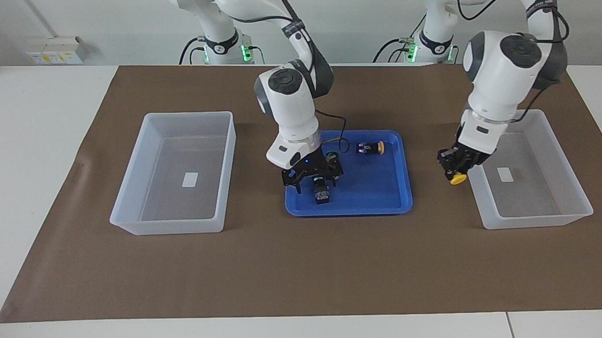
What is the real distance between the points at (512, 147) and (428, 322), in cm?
57.3
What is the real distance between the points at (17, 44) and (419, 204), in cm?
220.2
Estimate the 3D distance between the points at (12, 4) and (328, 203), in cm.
186.1
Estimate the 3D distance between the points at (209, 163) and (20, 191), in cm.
48.9
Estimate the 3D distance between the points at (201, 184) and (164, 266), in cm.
22.2
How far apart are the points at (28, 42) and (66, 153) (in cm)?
128.2
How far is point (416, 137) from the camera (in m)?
1.072
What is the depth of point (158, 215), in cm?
90.6
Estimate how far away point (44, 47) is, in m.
1.839
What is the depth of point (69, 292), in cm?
79.5
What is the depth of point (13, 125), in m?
1.057
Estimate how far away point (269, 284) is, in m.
0.814
